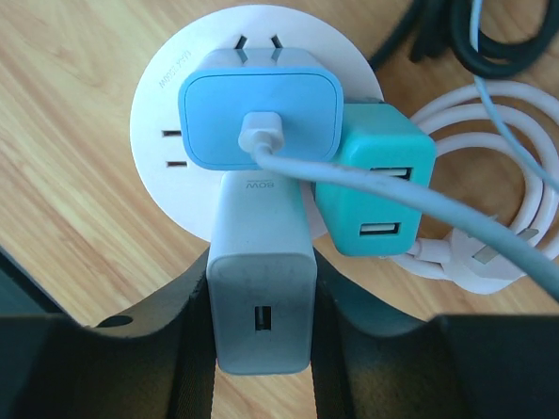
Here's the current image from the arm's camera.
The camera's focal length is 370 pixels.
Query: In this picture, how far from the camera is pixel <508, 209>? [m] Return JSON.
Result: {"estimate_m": 0.200}
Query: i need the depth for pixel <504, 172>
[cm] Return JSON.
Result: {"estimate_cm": 19.3}
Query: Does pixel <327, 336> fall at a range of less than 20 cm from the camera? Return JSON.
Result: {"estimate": true}
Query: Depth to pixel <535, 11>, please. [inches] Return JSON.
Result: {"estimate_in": 6.6}
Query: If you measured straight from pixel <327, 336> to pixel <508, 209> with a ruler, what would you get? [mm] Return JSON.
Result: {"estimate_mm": 159}
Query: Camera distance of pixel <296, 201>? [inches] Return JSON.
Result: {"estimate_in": 4.8}
